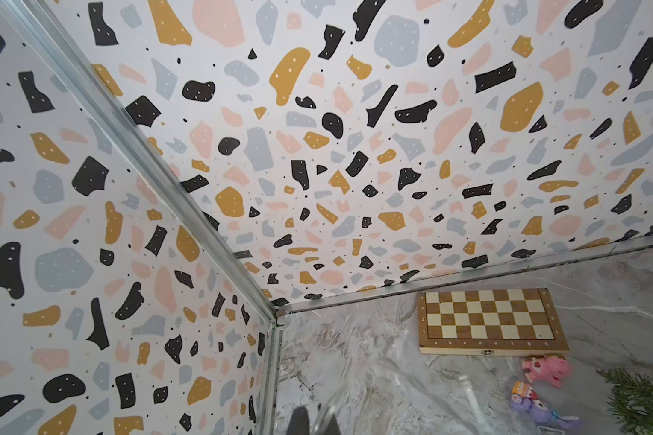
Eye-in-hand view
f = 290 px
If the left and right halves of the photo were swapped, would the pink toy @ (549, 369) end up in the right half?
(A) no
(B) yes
(A)

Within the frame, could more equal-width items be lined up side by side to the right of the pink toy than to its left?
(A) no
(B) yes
(A)

